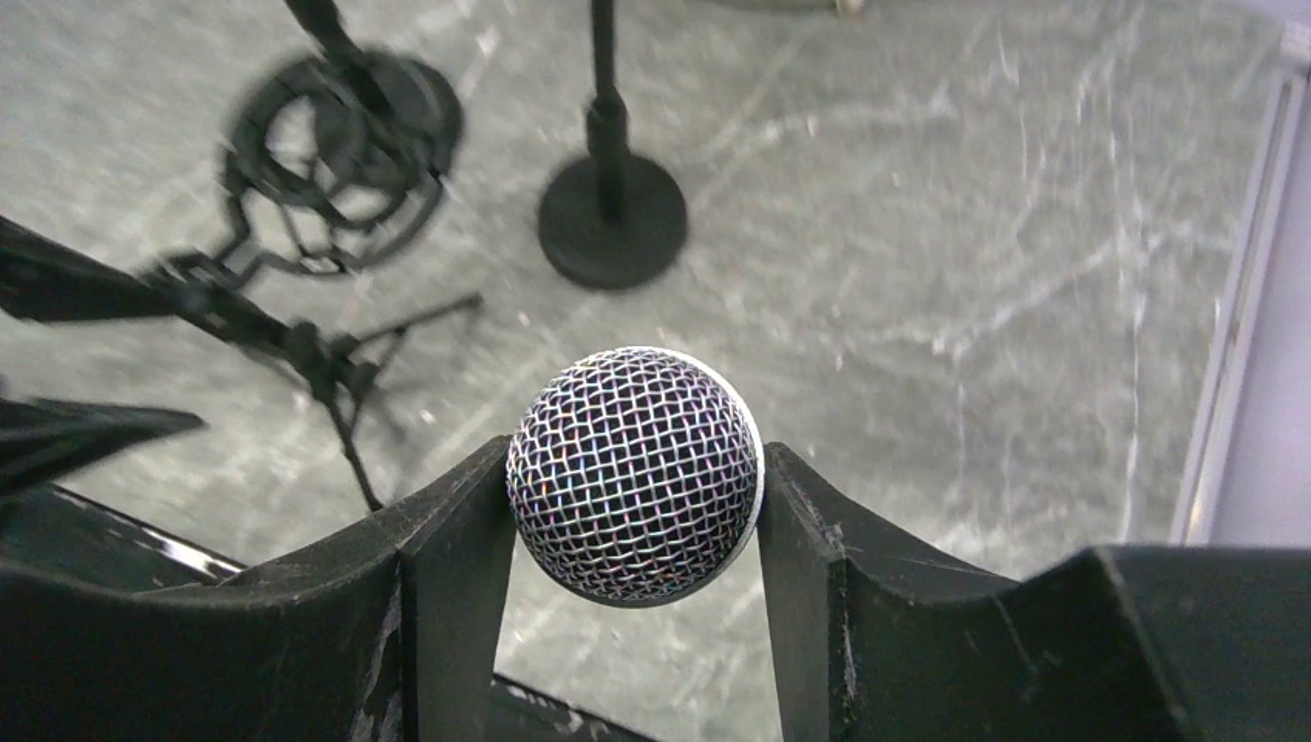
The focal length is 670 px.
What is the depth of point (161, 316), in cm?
31.9
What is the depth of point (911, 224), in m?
0.51
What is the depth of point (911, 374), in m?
0.48
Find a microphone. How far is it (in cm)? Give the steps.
Pixel: (634, 470)
Opposite edges: (636, 348), (636, 606)
Size in pixels = 606 - 348 = 258 px
Physical size ≈ 5.1 cm
Depth = focal length × physical size / size in pixels = 670 × 5.1 / 258 = 13.2 cm
